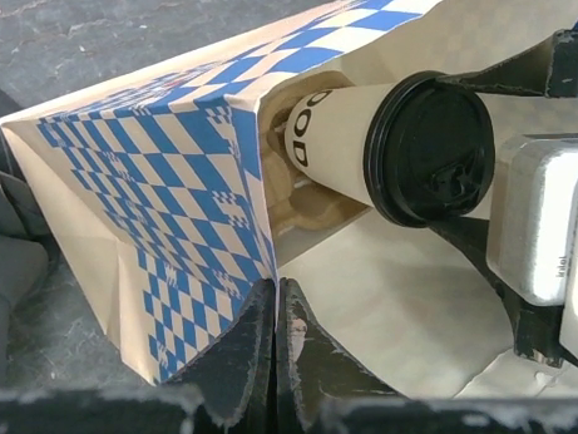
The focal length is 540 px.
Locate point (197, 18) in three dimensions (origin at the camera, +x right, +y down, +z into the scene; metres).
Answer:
(-0.086, -0.187, 0.510)

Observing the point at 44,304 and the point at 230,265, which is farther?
the point at 44,304

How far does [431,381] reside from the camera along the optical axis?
0.252 m

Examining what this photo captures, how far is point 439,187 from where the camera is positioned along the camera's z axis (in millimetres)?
296

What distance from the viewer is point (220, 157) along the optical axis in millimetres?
135

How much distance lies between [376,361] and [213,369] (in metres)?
0.197

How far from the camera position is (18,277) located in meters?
0.305

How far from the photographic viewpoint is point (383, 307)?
29.8cm

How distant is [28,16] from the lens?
0.469 m

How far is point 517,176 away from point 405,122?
14.2cm

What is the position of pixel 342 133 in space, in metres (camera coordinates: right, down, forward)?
(0.030, -0.047, 0.308)

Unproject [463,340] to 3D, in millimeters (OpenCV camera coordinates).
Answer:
(85, 60, 264)

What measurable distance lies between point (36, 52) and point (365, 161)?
0.326m

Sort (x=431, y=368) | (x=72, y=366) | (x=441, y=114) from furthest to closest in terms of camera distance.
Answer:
(x=72, y=366) > (x=441, y=114) > (x=431, y=368)

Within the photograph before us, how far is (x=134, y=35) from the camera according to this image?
486 mm

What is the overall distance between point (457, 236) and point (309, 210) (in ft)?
0.383

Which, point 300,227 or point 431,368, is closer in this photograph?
point 431,368

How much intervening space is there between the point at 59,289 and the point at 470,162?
0.944 feet

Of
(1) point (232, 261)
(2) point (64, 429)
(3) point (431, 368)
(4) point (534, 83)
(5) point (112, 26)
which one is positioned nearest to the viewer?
(2) point (64, 429)

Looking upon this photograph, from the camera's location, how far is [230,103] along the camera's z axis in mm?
119

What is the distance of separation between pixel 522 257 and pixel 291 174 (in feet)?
0.812

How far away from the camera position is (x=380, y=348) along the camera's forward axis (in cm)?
27.6
